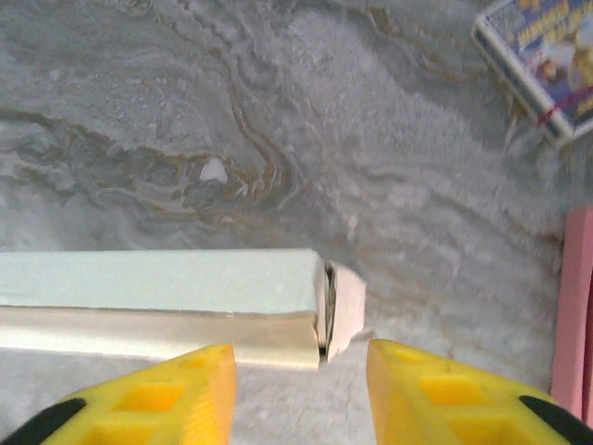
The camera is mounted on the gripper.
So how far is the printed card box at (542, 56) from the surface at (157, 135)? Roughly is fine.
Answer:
254mm
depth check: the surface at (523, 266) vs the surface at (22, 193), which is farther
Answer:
the surface at (22, 193)
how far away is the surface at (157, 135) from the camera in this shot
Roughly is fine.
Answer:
273mm
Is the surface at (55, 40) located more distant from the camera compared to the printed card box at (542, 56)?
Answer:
yes
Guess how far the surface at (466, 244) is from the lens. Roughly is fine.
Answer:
212mm
